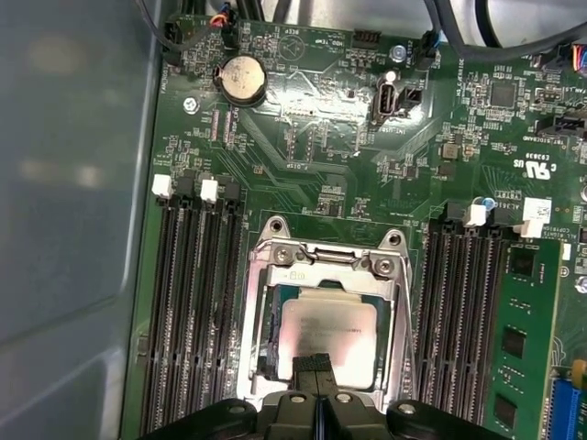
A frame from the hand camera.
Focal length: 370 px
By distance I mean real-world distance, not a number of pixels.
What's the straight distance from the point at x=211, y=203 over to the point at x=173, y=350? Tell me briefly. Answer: ~71 mm
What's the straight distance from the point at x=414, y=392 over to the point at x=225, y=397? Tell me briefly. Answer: ~88 mm
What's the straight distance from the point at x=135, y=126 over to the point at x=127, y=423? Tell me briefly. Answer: ~137 mm
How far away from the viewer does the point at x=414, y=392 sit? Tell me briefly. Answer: Approximately 169 mm.
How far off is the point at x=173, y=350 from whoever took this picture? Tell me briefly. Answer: Somewhere near 168 mm.
